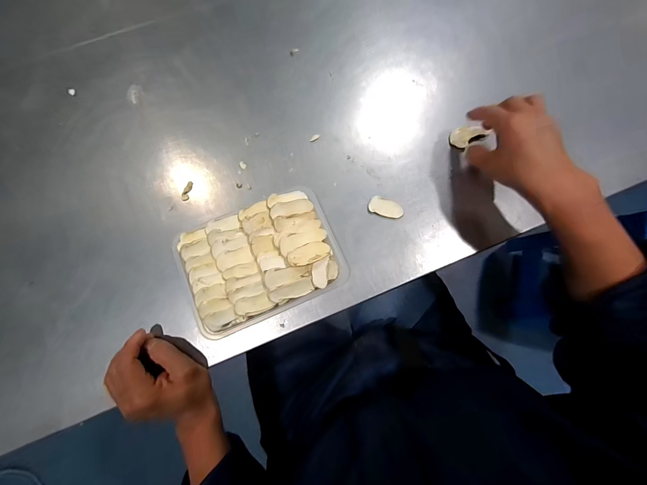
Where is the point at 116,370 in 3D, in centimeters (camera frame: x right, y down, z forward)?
(-20.8, 12.9, 28.9)

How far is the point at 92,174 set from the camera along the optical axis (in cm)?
39.3

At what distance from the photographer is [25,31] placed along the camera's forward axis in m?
0.436

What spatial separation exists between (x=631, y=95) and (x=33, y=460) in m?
1.606

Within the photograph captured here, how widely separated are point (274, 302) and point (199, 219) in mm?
206

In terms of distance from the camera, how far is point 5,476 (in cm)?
78.4

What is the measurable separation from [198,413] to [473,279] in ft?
3.472

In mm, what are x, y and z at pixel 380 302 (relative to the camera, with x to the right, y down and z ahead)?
(93, 97, 472)

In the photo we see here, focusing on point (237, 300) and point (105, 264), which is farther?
point (105, 264)

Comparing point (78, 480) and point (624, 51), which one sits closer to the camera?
point (624, 51)

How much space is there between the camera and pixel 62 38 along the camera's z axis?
17.15 inches

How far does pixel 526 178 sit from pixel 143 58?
21.11 inches

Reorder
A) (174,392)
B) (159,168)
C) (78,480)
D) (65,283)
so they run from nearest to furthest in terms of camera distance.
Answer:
(174,392), (65,283), (159,168), (78,480)

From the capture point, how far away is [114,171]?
0.400 m

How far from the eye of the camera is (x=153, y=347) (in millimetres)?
321

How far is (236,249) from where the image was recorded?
344 mm

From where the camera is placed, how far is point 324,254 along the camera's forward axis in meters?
0.337

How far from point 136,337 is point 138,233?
0.155m

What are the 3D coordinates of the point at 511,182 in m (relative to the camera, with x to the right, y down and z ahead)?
(0.202, -0.064, 0.310)

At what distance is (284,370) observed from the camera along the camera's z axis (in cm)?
50.5

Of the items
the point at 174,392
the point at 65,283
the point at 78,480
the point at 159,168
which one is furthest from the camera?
the point at 78,480

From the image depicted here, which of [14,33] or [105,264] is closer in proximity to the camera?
[105,264]

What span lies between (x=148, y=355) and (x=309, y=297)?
0.187 metres
